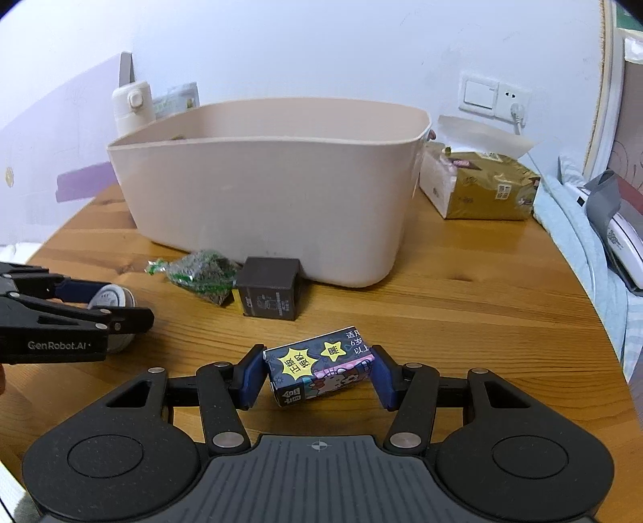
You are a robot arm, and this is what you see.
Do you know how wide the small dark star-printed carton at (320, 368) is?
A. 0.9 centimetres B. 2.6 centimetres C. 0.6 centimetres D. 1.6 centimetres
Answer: B. 2.6 centimetres
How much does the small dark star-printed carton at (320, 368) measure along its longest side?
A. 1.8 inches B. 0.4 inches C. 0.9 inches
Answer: A. 1.8 inches
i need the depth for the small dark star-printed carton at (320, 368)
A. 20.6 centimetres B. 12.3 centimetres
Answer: B. 12.3 centimetres
